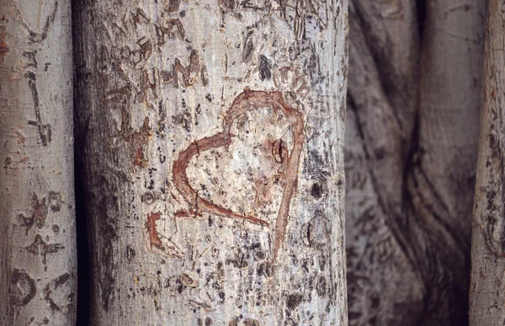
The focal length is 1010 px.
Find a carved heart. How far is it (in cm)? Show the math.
Pixel: (225, 141)
Opposite edges: (209, 212), (283, 99)
Apparent size = √((283 - 209)² + (212 - 99)²) = 135 px
True size ≈ 12.0 cm
Depth = focal length · true size / apparent size = 1010 · 12.0 / 135 = 89.8 cm
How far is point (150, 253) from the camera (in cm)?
91.1
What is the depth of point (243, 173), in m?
0.902
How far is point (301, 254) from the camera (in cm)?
92.5
